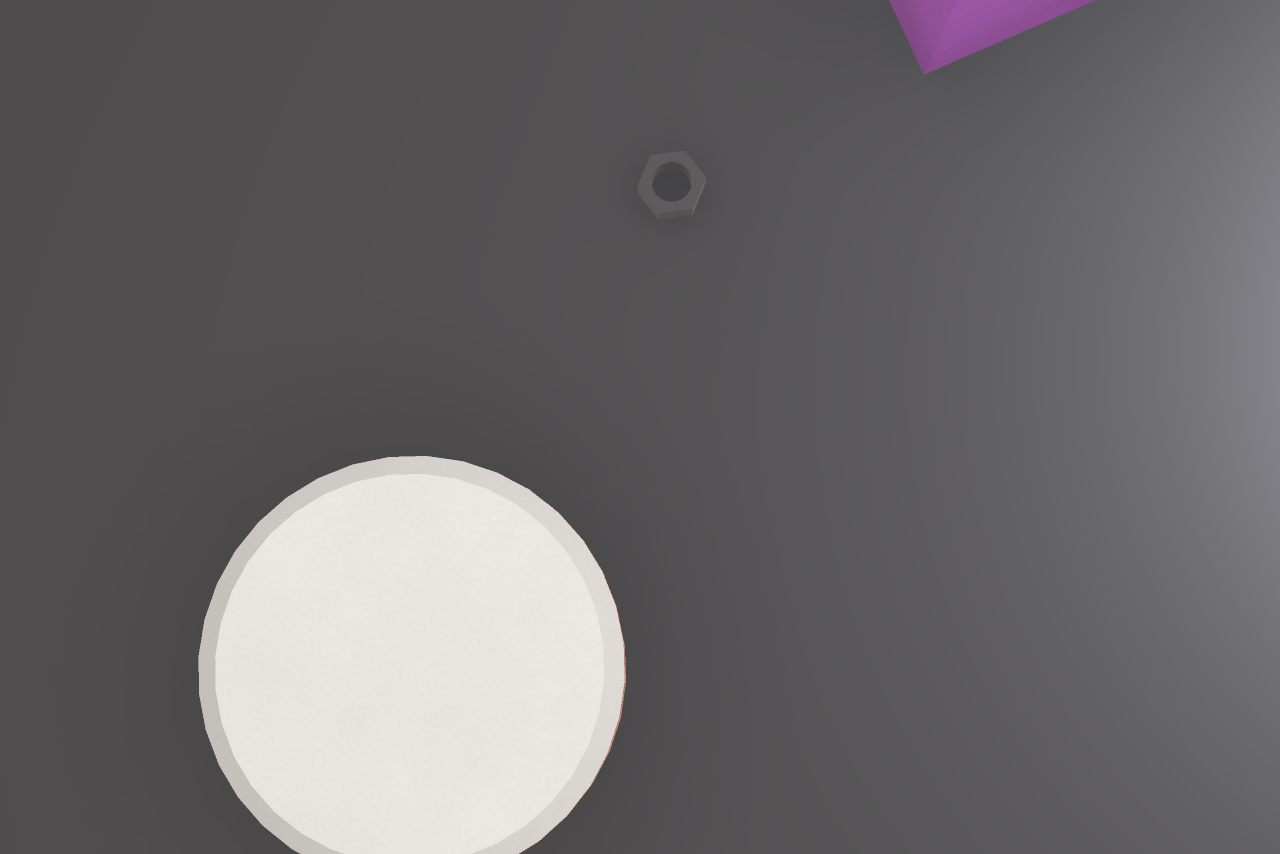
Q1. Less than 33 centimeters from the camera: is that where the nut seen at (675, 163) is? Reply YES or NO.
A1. NO.

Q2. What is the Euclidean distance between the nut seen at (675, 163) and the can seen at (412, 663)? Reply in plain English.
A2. In the real scene, the nut seen at (675, 163) and the can seen at (412, 663) are separated by 12.3 centimeters, point to point.

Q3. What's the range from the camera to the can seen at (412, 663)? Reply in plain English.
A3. The depth of the can seen at (412, 663) is 48.3 centimeters.

